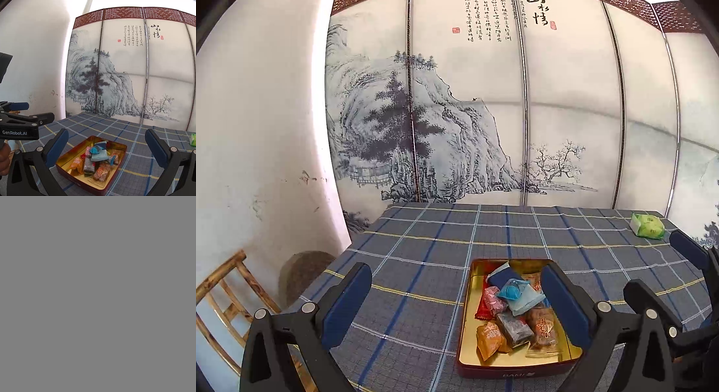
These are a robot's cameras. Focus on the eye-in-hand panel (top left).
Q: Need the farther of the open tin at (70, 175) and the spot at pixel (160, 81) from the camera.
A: spot at pixel (160, 81)
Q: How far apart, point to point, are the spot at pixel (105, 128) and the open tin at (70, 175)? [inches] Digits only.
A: 17.7
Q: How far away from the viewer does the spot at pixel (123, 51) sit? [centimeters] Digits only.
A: 81.1
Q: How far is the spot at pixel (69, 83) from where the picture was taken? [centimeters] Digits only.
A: 116.2
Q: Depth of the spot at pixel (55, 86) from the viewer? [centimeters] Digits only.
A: 116.1
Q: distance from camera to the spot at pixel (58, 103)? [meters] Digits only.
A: 1.245
